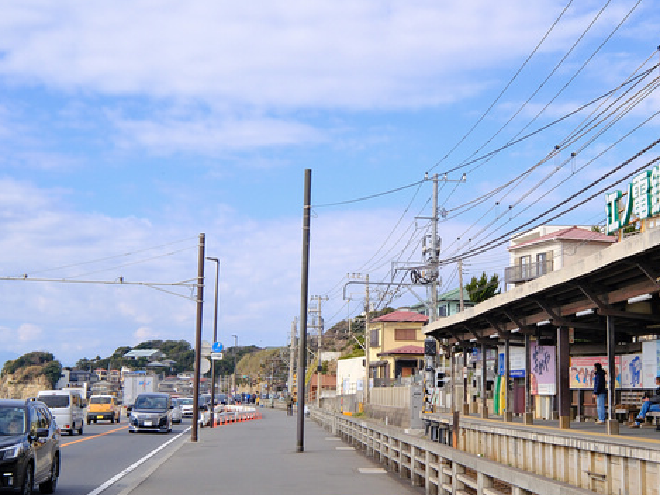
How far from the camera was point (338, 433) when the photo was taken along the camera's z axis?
36603 mm

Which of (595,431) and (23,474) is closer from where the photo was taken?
(23,474)

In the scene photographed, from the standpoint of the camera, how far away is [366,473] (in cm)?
1928

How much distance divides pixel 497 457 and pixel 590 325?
34.2 ft

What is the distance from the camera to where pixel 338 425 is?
35971 mm

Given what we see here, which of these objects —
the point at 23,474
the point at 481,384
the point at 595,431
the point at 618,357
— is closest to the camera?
the point at 23,474

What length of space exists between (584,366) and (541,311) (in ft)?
11.4

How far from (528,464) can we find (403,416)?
1698cm

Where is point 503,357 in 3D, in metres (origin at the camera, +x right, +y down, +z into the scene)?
(5.95, 3.80, 30.57)

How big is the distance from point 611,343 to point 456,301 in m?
60.8

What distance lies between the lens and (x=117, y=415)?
5486 cm

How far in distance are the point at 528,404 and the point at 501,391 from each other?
31.8 ft

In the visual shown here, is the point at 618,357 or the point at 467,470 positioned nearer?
the point at 467,470

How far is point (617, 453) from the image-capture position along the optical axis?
776 centimetres

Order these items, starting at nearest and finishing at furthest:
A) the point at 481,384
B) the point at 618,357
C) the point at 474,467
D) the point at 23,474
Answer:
1. the point at 474,467
2. the point at 23,474
3. the point at 618,357
4. the point at 481,384

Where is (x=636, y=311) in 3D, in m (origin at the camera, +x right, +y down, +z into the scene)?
(6.80, 1.43, 19.48)

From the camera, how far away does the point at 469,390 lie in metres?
35.7

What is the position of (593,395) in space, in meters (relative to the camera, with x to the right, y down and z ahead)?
(7.68, 4.34, 25.78)

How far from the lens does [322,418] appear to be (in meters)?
49.2

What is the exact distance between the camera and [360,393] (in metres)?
50.4

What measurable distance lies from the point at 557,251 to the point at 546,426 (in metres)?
47.5

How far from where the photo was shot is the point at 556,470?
375 inches
